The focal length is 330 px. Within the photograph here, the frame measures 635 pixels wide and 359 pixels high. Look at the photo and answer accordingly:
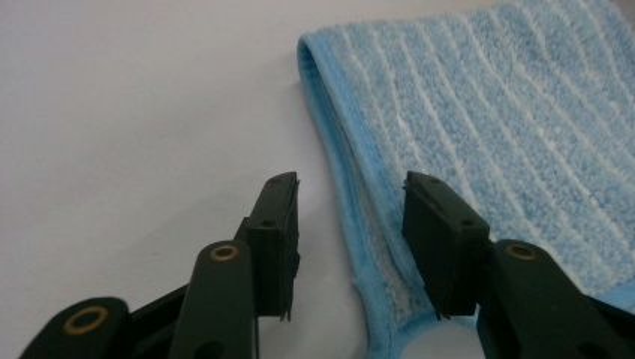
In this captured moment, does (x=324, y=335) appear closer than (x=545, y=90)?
Yes

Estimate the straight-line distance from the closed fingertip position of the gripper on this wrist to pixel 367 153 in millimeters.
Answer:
23

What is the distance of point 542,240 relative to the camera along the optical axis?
0.121 m

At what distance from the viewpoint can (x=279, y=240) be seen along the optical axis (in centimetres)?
6.9

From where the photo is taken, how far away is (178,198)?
0.131m

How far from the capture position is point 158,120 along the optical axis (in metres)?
0.146

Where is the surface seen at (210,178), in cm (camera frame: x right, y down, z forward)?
(-4.5, 0.0, 13.6)

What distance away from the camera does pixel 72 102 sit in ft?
0.479

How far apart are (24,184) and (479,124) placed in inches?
7.34

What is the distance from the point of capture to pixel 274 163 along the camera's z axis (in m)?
0.142

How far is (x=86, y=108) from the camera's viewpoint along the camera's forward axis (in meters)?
0.145

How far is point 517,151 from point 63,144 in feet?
0.625

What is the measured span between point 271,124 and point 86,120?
0.082 m

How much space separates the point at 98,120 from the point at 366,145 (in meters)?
0.118

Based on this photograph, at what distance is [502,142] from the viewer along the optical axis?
135 mm

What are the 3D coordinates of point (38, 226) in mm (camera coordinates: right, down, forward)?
(-105, 18, 121)

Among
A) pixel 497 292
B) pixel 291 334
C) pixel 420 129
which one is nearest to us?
pixel 497 292

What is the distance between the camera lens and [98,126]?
14.2 cm

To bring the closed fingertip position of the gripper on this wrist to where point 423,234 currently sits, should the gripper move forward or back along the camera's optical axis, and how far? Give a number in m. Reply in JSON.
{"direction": "back", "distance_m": 0.028}

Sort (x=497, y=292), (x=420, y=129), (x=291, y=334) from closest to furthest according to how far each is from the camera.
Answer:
1. (x=497, y=292)
2. (x=291, y=334)
3. (x=420, y=129)

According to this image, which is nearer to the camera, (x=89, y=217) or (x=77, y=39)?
(x=89, y=217)

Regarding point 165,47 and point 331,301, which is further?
point 165,47

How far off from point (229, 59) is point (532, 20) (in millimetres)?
151

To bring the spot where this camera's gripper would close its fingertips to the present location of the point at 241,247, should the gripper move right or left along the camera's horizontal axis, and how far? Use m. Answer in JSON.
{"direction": "left", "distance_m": 0.026}

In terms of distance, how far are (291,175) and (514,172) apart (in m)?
0.094

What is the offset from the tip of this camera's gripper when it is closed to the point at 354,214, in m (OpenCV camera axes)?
(0.005, 0.006, 0.016)

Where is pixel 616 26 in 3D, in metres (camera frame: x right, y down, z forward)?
(0.148, -0.076, 0.161)
